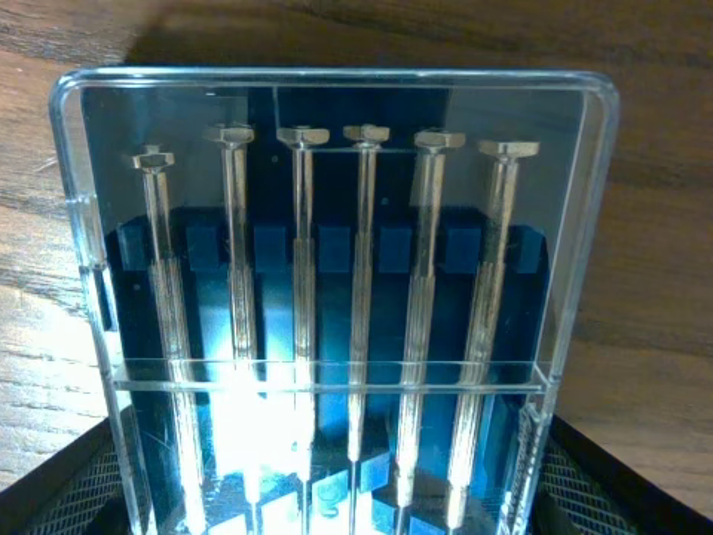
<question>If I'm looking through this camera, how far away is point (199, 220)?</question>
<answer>68 mm.</answer>
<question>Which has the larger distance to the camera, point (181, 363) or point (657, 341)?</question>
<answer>Point (657, 341).</answer>
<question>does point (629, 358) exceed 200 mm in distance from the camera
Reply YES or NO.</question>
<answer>NO.</answer>
